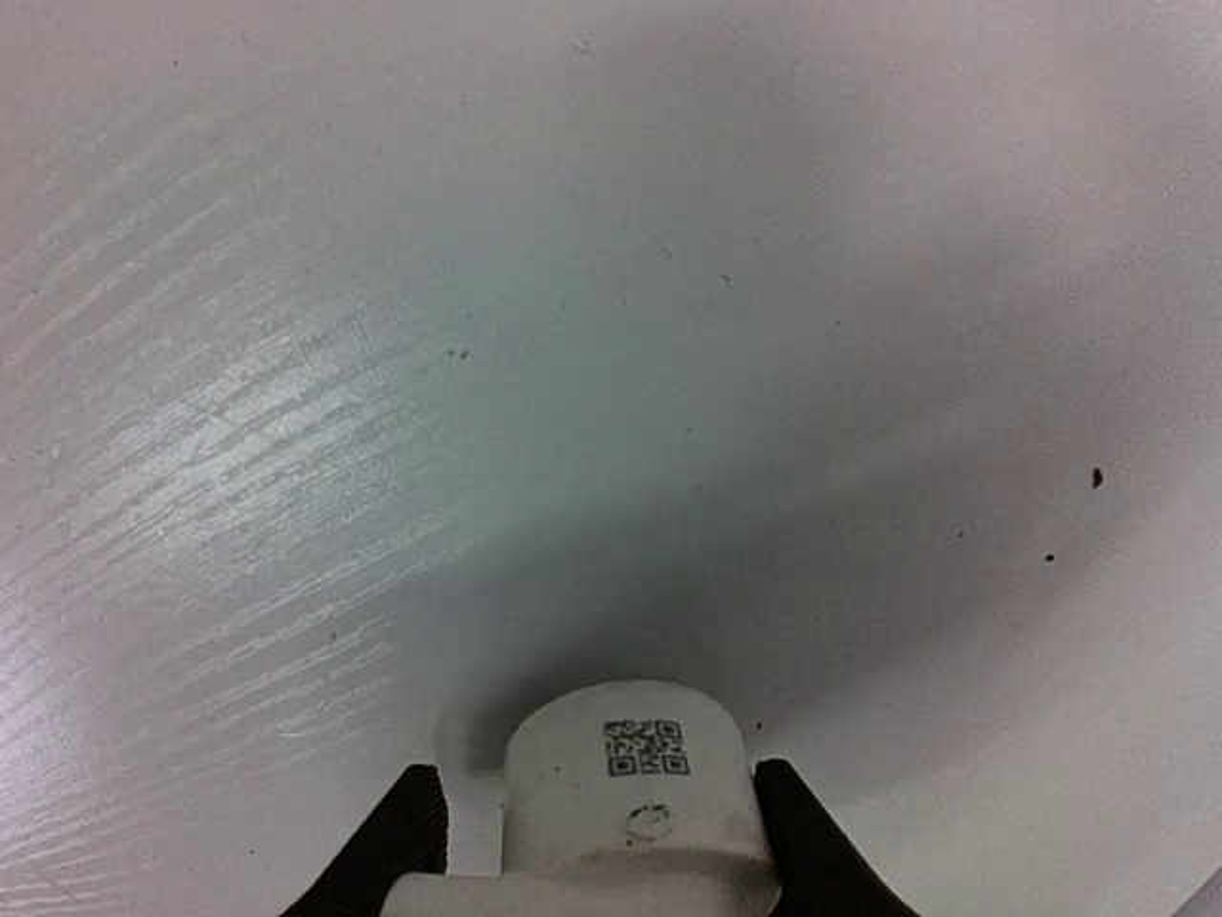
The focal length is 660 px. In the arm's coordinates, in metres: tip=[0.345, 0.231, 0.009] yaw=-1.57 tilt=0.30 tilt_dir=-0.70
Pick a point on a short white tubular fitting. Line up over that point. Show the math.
Short white tubular fitting: at (638, 780)
Where the gripper would land: (599, 753)
Offset right in the picture ≈ -0.001 m
Offset up in the picture ≈ 0.018 m, ignoring height (the point only appears below the landing spot because of the viewpoint)
Picture right, in the arm's axes = (cos(yaw), sin(yaw)) = (cos(-1.57), sin(-1.57)) = (0.001, -1.000)
Picture up, in the arm's axes = (-sin(yaw), cos(yaw)) = (1.000, 0.001)
Move = offset right × picture right + offset up × picture up = -0.001 × (0.001, -1.000) + 0.018 × (1.000, 0.001) = (0.018, 0.001) m
Goal = tip + move = (0.345, 0.231) + (0.018, 0.001) = (0.363, 0.232) m
Distance to move = √(0.018² + 0.001²) = 0.018 m
Lined up to begin with (within 0.02 m)? 0.018 < 0.02, so yes
